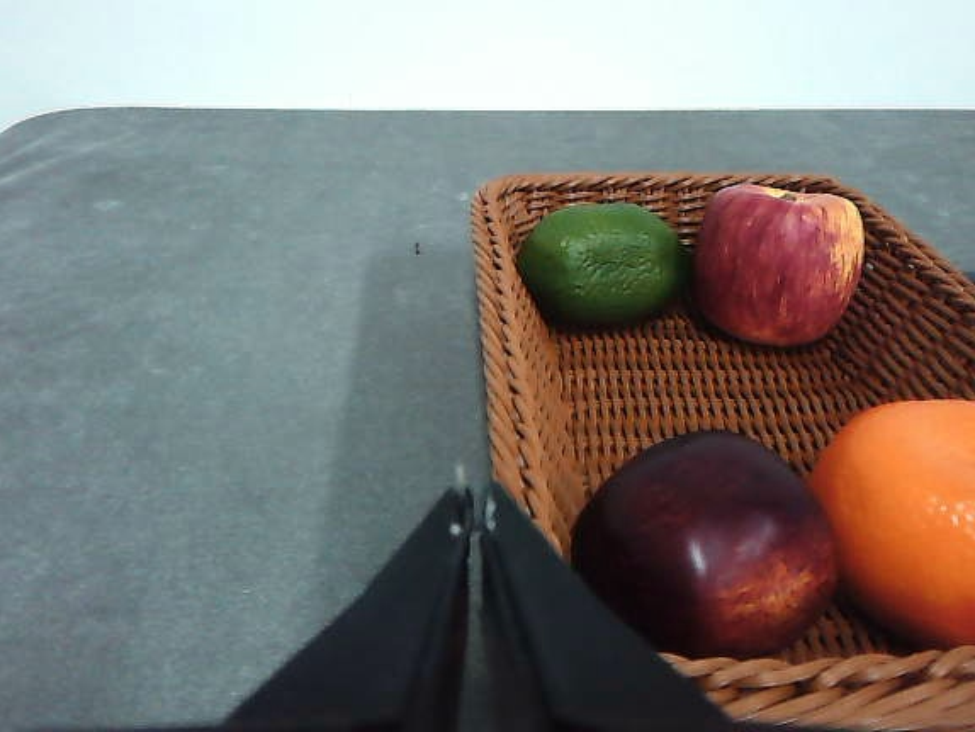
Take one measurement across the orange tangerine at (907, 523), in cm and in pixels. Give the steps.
Actual size ≈ 6.7 cm
Opposite edges: (907, 401), (907, 627)
Apparent size = 627 - 401 = 226 px
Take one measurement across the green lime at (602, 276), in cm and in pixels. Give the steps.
Actual size ≈ 5.9 cm
Opposite edges: (602, 202), (602, 328)
Apparent size = 328 - 202 = 126 px
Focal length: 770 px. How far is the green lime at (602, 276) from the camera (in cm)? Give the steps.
Distance = focal length * actual size / apparent size = 770 * 5.9 / 126 = 36.1 cm
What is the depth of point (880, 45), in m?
0.711
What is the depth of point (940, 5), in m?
0.695
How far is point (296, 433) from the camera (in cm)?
32.5
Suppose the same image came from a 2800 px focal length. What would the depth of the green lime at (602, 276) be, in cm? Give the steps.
Distance = focal length * actual size / apparent size = 2800 * 5.9 / 126 = 131.1 cm
